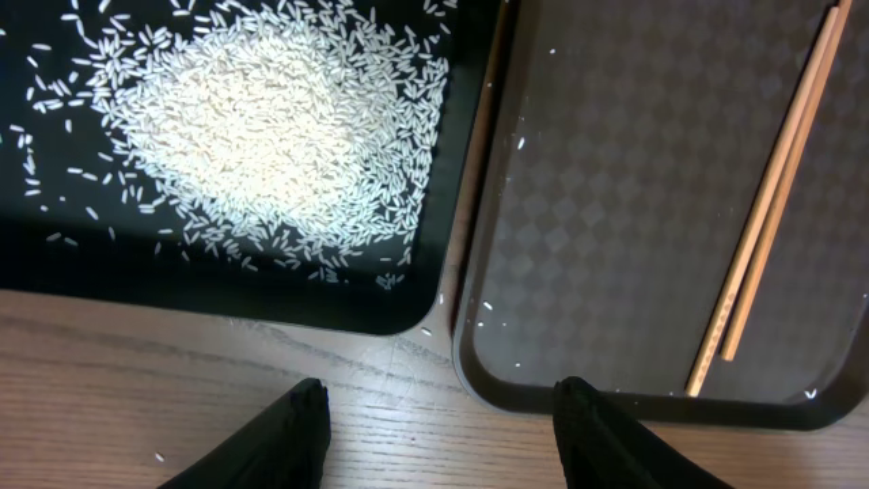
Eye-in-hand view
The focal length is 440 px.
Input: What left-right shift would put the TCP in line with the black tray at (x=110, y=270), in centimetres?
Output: left 15.8
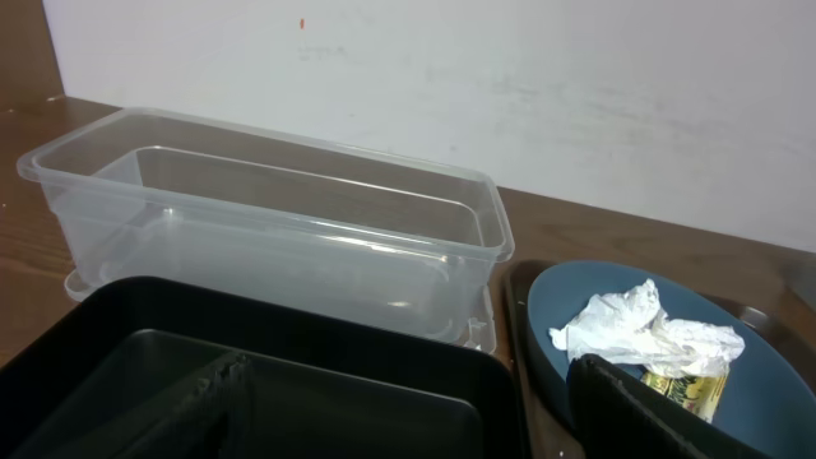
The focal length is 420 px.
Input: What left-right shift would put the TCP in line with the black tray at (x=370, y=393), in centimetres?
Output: left 2.7
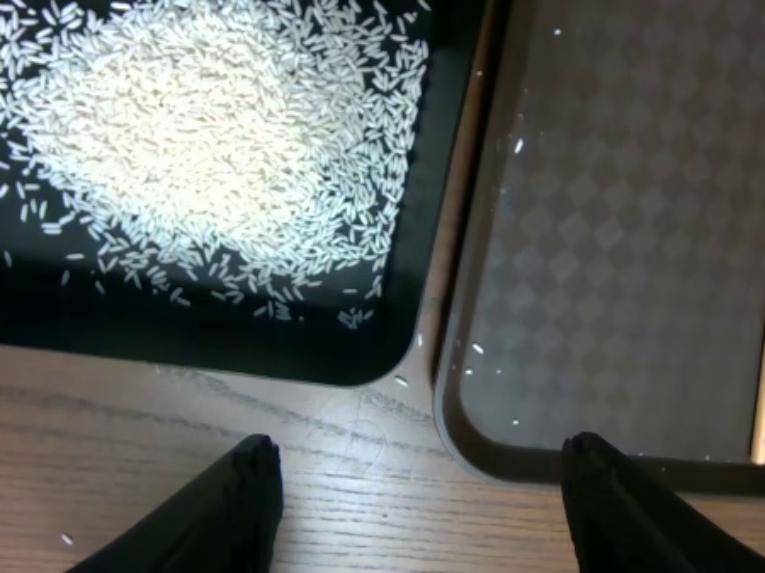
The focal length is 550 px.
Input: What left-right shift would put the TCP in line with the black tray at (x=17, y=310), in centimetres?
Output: left 15.4
